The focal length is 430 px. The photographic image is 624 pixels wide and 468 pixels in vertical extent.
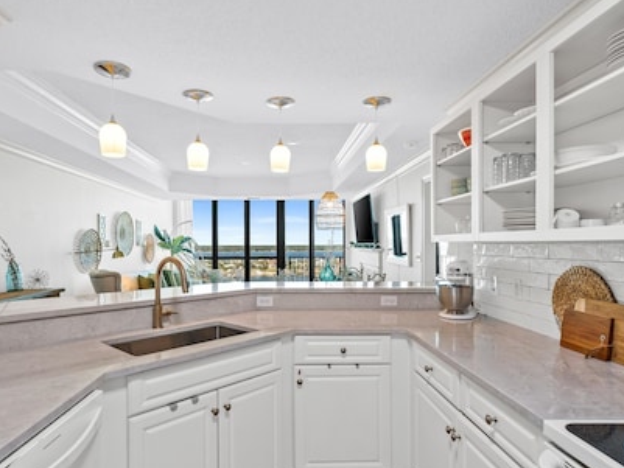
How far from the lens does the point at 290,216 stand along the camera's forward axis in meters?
9.38

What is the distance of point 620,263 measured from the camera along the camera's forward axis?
177 cm

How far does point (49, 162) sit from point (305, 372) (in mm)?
3706

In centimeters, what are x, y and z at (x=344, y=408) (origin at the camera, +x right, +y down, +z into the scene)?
(17, 94, 230)

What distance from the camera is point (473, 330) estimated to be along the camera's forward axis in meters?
2.33

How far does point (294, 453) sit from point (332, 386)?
415 millimetres

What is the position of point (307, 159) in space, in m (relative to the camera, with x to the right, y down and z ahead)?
(-0.09, -1.12, 6.41)

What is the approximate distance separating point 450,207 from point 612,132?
3.73 feet

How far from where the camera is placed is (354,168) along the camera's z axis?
219 inches

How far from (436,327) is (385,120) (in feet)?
5.18

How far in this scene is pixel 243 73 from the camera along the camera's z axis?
223 centimetres

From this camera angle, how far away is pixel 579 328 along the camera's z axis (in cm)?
185

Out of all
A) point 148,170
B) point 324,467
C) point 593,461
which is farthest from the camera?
point 148,170

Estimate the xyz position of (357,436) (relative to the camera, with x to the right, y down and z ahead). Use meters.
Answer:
(0.24, 1.09, 2.31)

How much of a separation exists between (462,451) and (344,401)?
2.42 feet

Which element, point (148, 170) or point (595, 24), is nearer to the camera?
point (595, 24)

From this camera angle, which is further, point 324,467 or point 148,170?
point 148,170

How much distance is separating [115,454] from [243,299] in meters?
1.38

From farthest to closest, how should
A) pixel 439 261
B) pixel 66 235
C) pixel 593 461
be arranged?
1. pixel 66 235
2. pixel 439 261
3. pixel 593 461

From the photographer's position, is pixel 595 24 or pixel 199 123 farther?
pixel 199 123

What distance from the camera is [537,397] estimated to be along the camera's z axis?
1354 millimetres

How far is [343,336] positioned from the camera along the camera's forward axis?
231 cm

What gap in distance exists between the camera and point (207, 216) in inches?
365
